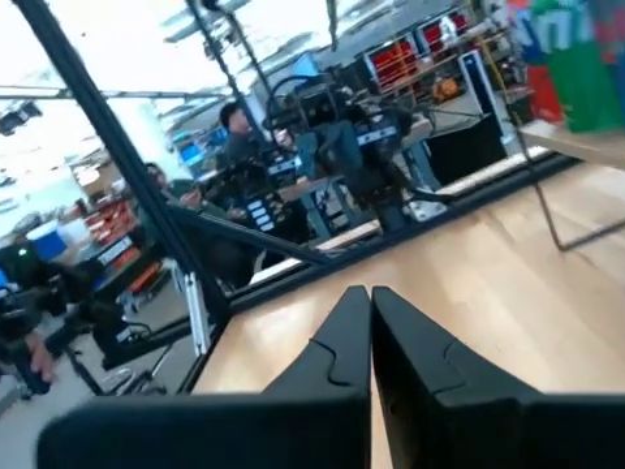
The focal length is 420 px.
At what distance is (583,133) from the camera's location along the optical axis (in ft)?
1.001

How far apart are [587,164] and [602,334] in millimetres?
411

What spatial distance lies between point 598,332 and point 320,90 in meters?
0.412

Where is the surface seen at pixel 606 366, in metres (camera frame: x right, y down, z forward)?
(0.214, 0.096, 0.297)

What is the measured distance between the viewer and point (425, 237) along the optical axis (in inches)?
27.15

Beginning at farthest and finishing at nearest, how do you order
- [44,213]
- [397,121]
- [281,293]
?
[44,213]
[281,293]
[397,121]

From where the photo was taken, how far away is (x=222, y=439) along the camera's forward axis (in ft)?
0.119

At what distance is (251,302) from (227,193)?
166.3 cm

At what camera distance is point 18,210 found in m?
4.218

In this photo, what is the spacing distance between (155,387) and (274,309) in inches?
90.54

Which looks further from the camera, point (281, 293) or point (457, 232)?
point (281, 293)

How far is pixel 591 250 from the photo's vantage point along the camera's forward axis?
1.417 ft

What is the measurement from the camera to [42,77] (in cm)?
426.6

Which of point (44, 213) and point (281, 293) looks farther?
point (44, 213)

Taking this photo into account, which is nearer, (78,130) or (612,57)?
(612,57)

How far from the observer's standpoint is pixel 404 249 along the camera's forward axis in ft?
2.253

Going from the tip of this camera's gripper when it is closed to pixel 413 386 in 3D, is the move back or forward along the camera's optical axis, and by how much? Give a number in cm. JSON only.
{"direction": "back", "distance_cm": 4.0}

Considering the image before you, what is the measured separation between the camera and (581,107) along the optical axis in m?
0.290

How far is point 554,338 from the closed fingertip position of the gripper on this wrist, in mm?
314

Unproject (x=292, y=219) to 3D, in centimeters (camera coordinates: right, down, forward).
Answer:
(-10.7, -8.1, 230.2)

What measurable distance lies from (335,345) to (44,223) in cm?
498.8

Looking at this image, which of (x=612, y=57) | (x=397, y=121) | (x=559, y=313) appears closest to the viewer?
(x=612, y=57)

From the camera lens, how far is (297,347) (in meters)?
0.561

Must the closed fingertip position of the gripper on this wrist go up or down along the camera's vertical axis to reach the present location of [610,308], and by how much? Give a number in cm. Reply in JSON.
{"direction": "down", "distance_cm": 4.4}

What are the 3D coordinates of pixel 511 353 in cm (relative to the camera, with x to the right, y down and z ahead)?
(17.1, 10.2, 35.6)

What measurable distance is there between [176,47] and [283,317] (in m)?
4.315

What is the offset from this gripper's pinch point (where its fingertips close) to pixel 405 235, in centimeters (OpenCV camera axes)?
(14.4, -1.7, 60.8)
